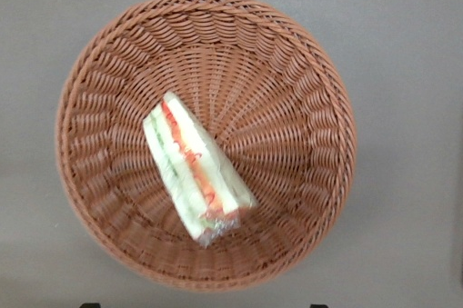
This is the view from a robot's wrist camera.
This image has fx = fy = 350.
Input: Compared with the basket at 263,87, is the triangular white-bread sandwich the object that calls for a narrower grip from the robot hand?
Output: Yes
Input: If you rescaled a life-size picture of the basket at 263,87 to the real size of the triangular white-bread sandwich, would it get bigger?
Output: No
